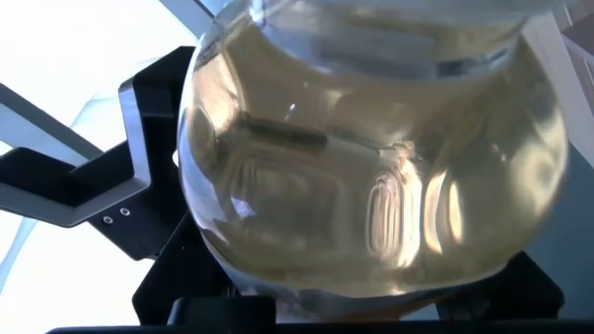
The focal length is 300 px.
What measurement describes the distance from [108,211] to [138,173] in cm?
4.6

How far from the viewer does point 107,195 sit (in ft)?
0.80

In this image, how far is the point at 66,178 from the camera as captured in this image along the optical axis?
0.25 m

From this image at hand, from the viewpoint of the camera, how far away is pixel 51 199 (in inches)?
9.54

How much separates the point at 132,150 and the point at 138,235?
0.283 feet

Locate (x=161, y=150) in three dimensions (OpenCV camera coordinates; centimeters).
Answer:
(-10.1, -1.1, 22.6)

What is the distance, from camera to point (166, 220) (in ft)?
0.85

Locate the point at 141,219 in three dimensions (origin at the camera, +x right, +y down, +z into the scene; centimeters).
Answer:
(-13.0, 4.5, 25.4)

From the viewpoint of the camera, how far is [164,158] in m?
0.23

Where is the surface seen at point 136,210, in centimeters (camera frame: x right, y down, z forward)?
(-13.0, 3.7, 24.7)

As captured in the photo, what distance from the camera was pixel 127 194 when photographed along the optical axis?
0.781 ft

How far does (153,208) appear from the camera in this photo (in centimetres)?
25.0

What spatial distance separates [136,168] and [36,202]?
8.7 cm

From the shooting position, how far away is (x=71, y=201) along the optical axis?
250 millimetres

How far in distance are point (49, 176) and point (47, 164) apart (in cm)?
1.1

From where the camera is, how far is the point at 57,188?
247mm
